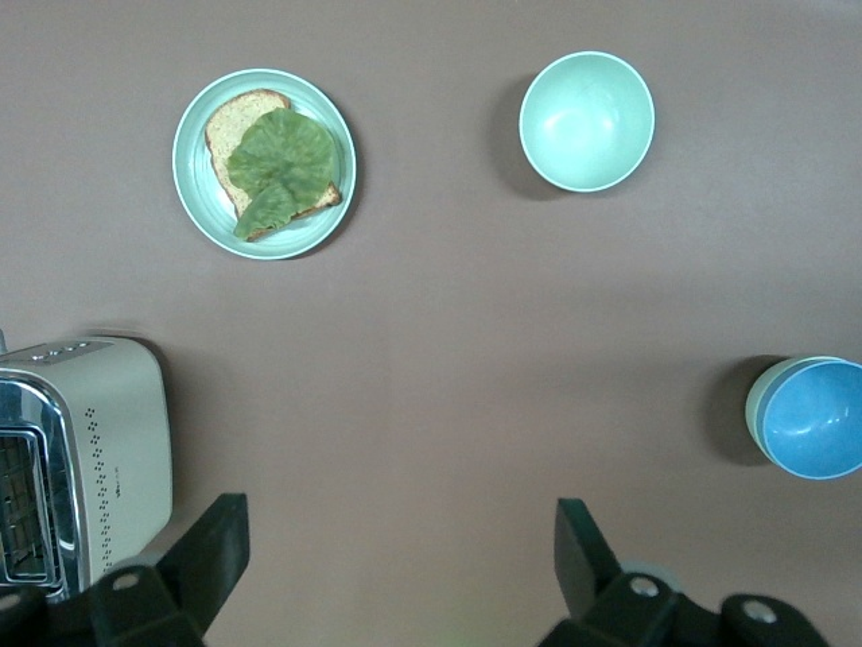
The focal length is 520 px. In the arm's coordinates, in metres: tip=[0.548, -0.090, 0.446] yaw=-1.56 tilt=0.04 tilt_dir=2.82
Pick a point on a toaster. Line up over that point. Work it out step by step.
Toaster: pixel (94, 445)
Where the gripper would land: (432, 332)
Offset right in the image ~ -0.316 m
Offset up in the image ~ -0.080 m
Image right, in the arm's axes = (cos(yaw), sin(yaw)) = (cos(-1.56), sin(-1.56)) = (0.011, -1.000)
Image up, in the arm's axes = (-sin(yaw), cos(yaw)) = (1.000, 0.011)
Move = offset right * image right + offset up * image up = -0.316 * (0.011, -1.000) + (-0.080) * (1.000, 0.011) = (-0.083, 0.315) m
New position = tip + move = (0.548, -0.090) + (-0.083, 0.315) = (0.465, 0.225) m
Length of the move = sqrt((-0.083)**2 + 0.315**2) = 0.326 m
Lined up before moving (within 0.02 m)? 0.326 >= 0.02, so no
